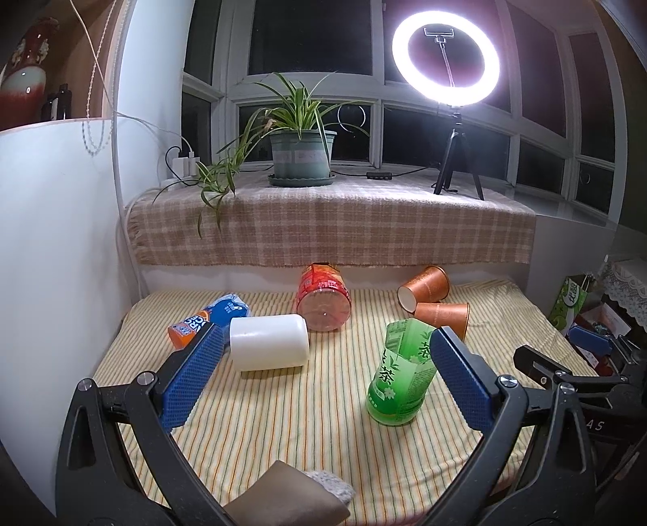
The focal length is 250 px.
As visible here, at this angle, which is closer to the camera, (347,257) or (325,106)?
(347,257)

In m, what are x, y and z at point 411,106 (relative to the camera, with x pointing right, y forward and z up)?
(0.425, 0.991, 0.727)

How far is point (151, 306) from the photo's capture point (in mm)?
416

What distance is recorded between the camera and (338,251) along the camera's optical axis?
0.459 m

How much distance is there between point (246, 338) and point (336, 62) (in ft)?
3.997

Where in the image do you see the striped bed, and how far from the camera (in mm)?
(283, 425), 233 mm

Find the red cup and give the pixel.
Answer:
(324, 302)

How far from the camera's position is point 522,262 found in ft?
1.551

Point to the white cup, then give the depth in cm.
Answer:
(269, 342), 28.4 cm

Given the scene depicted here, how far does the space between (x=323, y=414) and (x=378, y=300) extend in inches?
10.38

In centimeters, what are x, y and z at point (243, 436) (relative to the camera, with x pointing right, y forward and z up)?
(-8.9, 21.3, -20.0)

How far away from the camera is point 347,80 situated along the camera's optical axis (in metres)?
0.945

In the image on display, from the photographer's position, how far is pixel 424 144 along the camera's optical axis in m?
1.103

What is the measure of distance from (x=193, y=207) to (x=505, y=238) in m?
0.665

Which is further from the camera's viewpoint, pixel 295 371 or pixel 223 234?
pixel 223 234

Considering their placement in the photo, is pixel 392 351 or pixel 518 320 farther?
pixel 518 320

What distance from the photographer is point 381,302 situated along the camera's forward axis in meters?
0.465

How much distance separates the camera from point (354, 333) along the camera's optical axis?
1.271ft

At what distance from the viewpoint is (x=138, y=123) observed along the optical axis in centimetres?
39.7

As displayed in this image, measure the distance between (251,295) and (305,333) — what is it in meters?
0.216

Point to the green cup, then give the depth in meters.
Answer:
[400, 376], 0.198 meters
